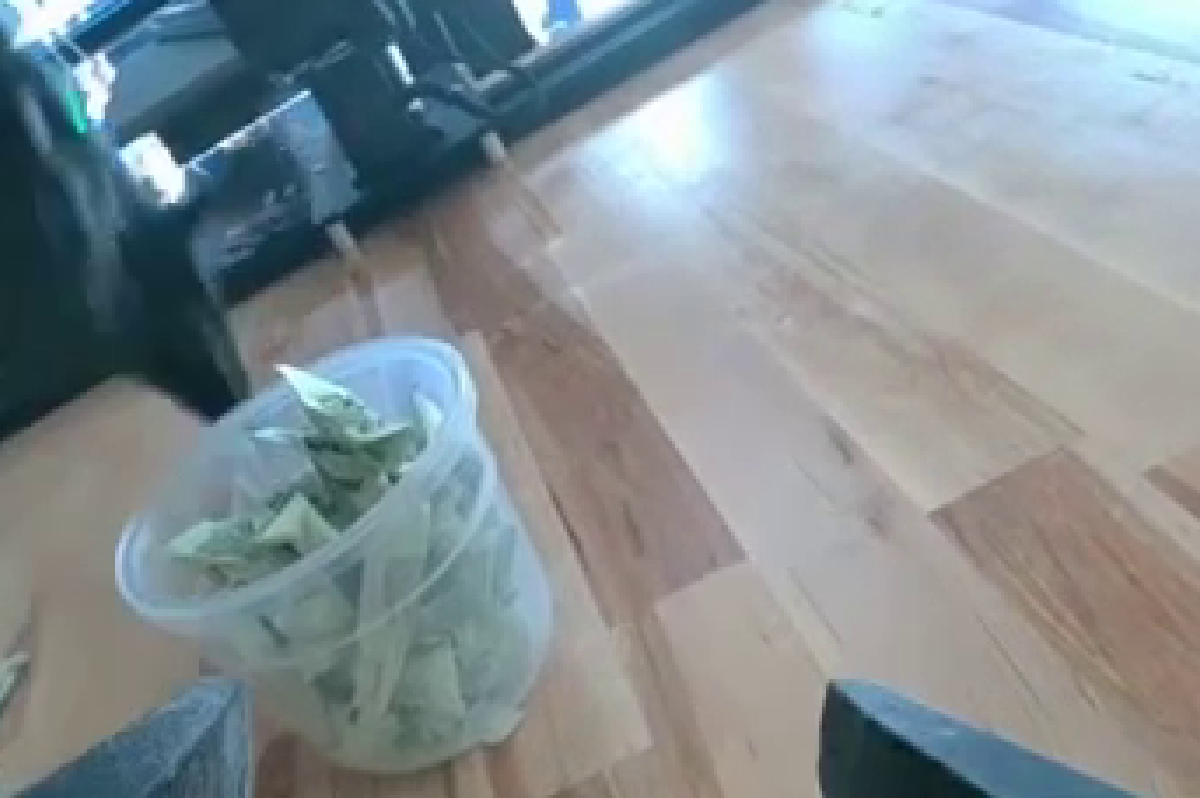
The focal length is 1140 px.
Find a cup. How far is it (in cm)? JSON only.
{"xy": [358, 561], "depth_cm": 26.0}
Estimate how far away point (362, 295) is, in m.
0.626
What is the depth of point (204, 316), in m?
0.437
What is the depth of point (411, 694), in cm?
29.1
